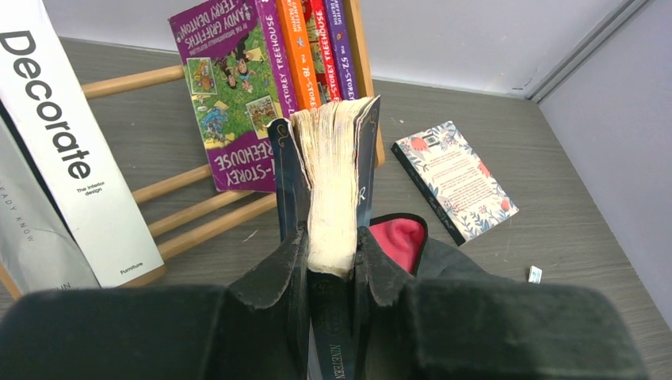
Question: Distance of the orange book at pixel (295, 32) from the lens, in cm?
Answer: 31.8 cm, roughly.

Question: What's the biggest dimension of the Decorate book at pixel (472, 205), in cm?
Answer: Approximately 19.4 cm.

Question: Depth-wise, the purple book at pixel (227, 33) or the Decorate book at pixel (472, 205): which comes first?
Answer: the purple book

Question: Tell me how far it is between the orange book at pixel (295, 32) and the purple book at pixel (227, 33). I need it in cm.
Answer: Roughly 6.5 cm in a straight line.

